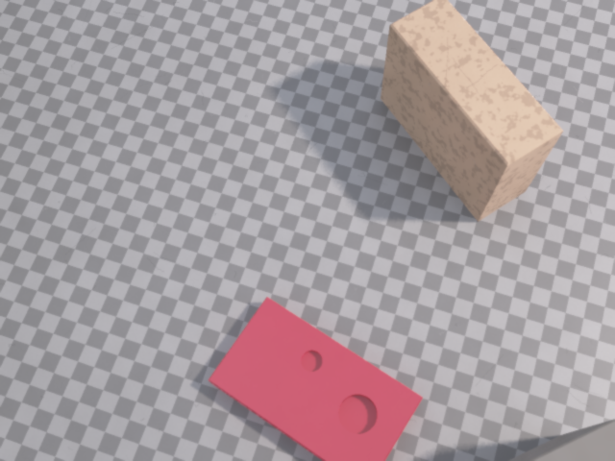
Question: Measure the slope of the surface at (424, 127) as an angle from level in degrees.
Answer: 90

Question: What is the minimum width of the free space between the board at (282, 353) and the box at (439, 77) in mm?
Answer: 86

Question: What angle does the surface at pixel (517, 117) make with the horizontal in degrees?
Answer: 0

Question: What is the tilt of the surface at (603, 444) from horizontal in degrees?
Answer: 0

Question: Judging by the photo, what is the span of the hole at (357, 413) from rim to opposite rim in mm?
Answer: 16

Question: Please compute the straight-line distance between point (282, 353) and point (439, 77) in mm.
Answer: 134

